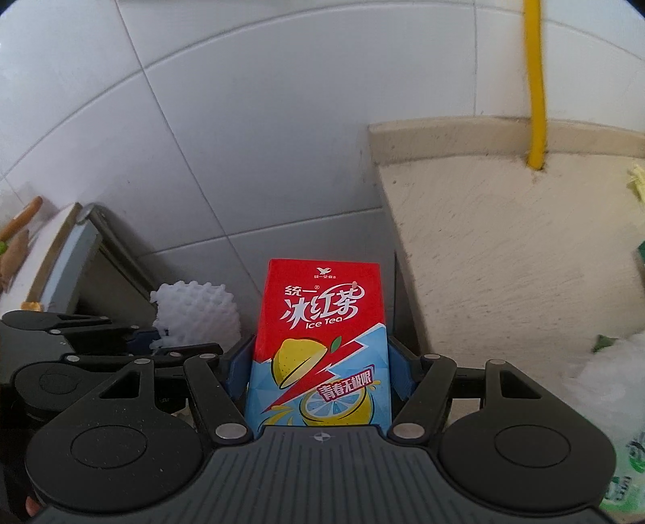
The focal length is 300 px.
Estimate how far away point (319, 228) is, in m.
0.379
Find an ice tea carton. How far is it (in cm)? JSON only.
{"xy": [319, 370], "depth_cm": 11.1}
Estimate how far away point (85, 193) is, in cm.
29.3
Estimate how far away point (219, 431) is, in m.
0.055
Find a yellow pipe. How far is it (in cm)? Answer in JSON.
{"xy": [536, 113], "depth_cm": 22.0}
